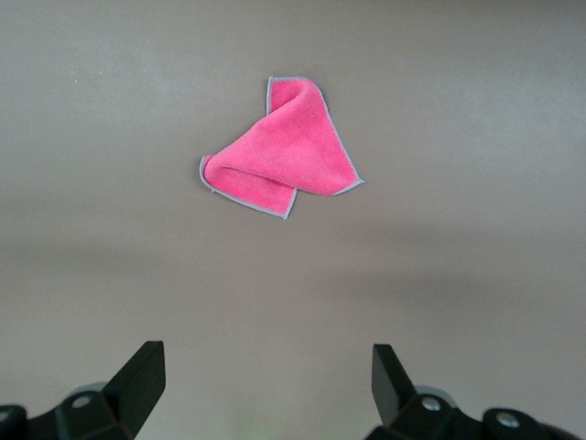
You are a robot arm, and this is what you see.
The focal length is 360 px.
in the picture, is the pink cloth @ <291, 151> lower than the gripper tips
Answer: no
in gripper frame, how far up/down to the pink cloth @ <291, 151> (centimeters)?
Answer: 12 up
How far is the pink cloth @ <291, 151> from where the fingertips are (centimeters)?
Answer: 41
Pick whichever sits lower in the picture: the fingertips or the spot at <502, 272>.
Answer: the fingertips
